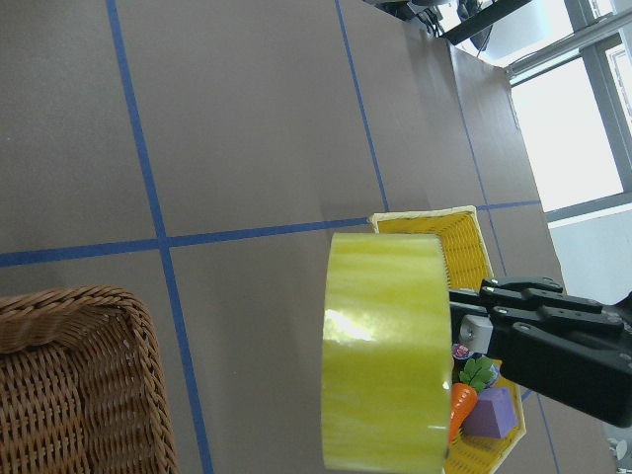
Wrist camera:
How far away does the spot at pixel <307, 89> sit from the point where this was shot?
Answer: around 65.4 cm
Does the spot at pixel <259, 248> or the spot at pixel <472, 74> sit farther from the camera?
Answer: the spot at pixel <472, 74>
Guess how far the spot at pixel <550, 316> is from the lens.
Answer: around 27.2 cm
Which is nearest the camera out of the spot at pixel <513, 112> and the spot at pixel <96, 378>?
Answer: the spot at pixel <96, 378>
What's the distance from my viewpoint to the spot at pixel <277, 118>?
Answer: around 59.5 cm
